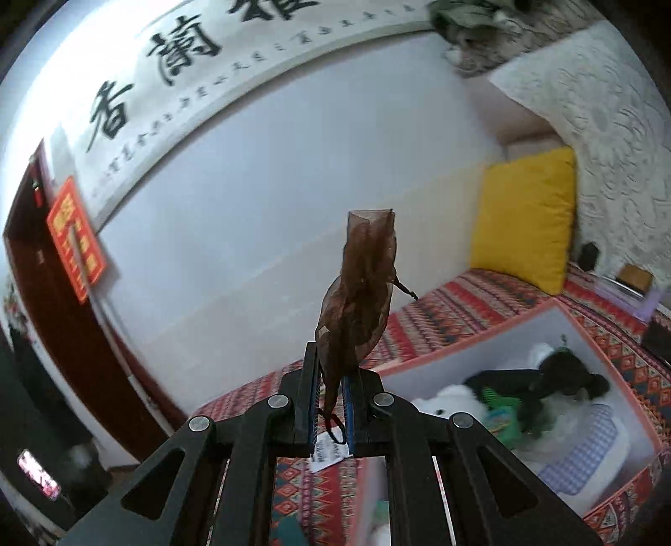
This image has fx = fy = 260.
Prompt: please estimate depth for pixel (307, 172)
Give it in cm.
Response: Close to 72.3 cm.

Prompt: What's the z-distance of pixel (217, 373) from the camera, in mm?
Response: 904 mm, roughly.

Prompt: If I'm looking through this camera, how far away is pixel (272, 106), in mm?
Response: About 653 mm from the camera.

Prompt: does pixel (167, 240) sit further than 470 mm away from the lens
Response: Yes

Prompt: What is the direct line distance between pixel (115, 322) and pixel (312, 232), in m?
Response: Best guess: 0.944 m.

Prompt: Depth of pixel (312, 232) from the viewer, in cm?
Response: Close to 77.3 cm.

